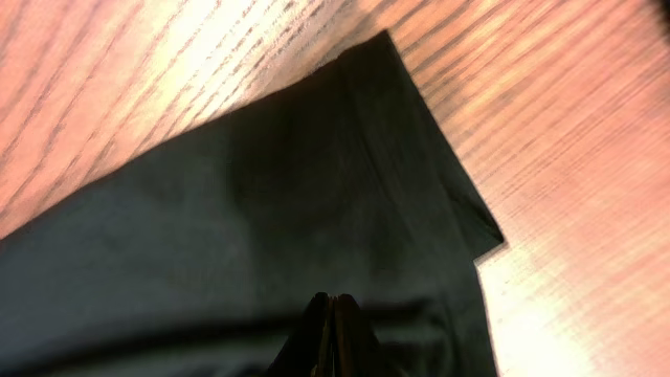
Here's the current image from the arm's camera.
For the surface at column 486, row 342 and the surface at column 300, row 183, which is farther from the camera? the surface at column 486, row 342
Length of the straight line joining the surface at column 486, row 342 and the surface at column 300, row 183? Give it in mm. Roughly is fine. 140 millimetres
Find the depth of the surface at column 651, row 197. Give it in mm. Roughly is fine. 165 millimetres
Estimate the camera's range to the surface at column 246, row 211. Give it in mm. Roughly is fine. 156 millimetres
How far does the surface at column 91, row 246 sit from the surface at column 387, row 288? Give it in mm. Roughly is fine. 143 millimetres
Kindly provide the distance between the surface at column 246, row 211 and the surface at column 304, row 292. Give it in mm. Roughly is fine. 52 millimetres
